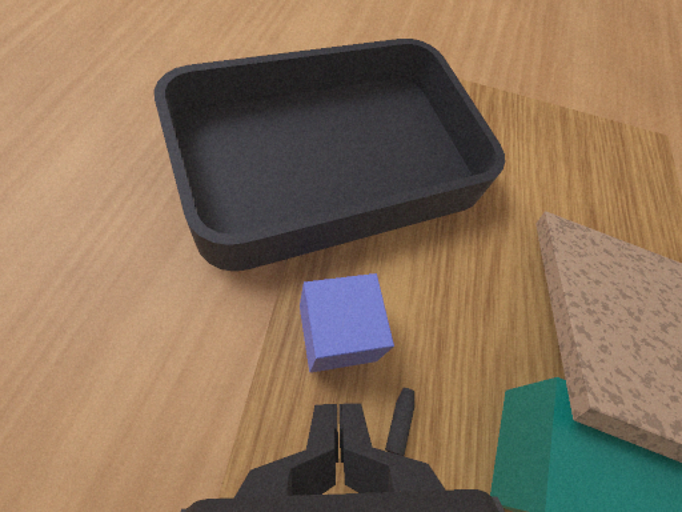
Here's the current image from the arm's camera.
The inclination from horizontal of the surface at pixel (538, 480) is 90 degrees.
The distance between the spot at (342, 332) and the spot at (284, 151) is 5 in.
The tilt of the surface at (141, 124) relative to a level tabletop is 0 degrees.
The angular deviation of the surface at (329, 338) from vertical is 90 degrees.
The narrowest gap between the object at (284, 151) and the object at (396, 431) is 3 in.
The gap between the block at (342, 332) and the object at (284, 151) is 1 in.
